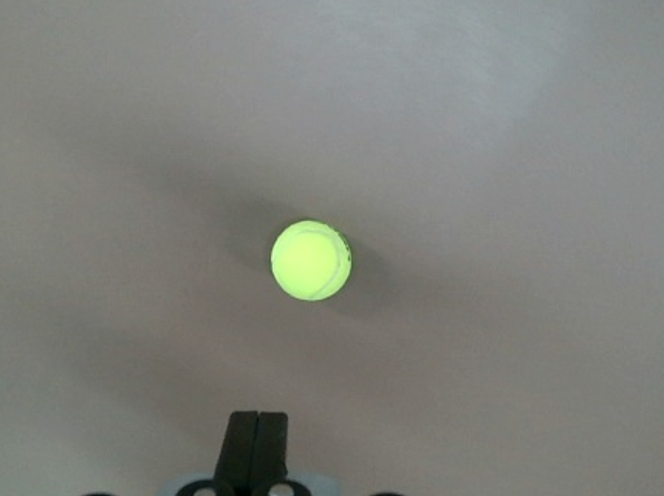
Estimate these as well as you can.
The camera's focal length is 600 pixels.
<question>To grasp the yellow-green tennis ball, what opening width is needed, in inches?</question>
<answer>2.4 inches</answer>
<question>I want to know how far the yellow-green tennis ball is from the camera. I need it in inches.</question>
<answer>17.8 inches</answer>
